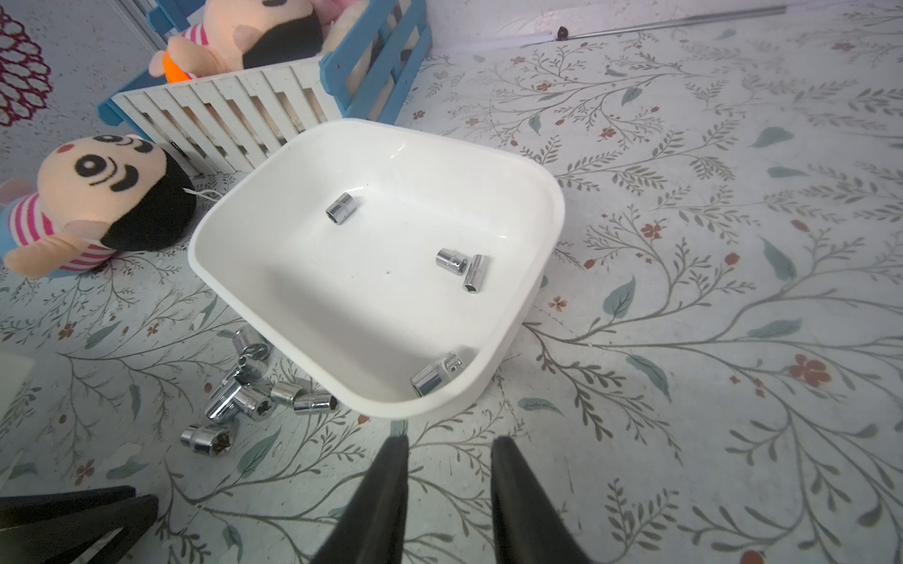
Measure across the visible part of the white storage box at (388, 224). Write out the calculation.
Physical span ≈ 17.1 cm
Edge pixels: (304, 371), (439, 136)
Span in the image = √((439 − 304)² + (371 − 136)²) = 271 px
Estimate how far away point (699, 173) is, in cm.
24.7
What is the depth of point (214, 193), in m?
0.394
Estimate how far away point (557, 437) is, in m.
0.172
